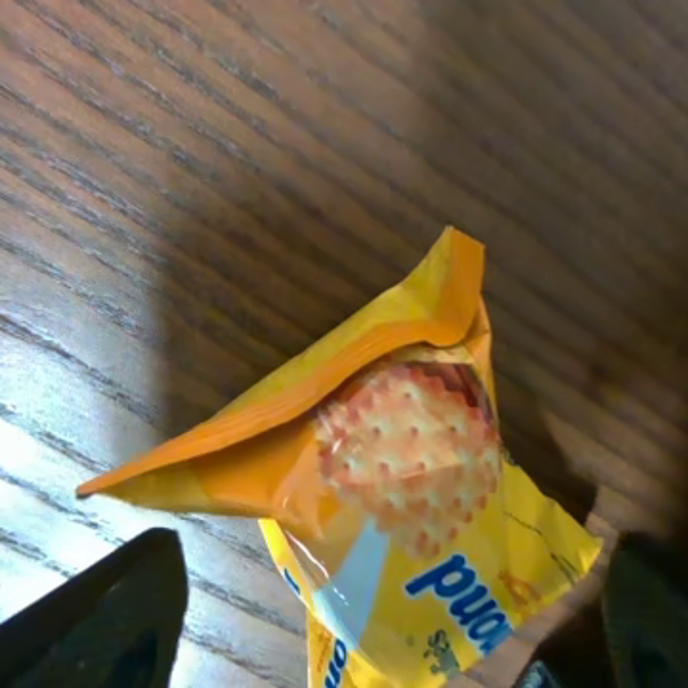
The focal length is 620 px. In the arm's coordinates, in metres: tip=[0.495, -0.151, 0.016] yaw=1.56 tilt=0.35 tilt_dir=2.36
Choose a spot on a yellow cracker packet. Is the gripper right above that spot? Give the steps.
Yellow cracker packet: at (427, 547)
Spot straight below the gripper: (384, 564)
Gap right in the picture ≈ 0.003 m
Gap up in the picture ≈ 0.010 m
Picture right, in the arm's axes = (cos(yaw), sin(yaw)) = (cos(1.56), sin(1.56)) = (0.011, 1.000)
Picture up, in the arm's axes = (-sin(yaw), cos(yaw)) = (-1.000, 0.011)
Move = gap right * picture right + gap up * picture up = 0.003 * (0.011, 1.000) + 0.010 * (-1.000, 0.011) = (-0.010, 0.003) m
New position = tip + move = (0.495, -0.151) + (-0.010, 0.003) = (0.485, -0.148) m
Distance to move = sqrt((-0.010)^2 + 0.003^2) = 0.010 m
Lined up (within 0.02 m)? 0.010 < 0.02, so yes
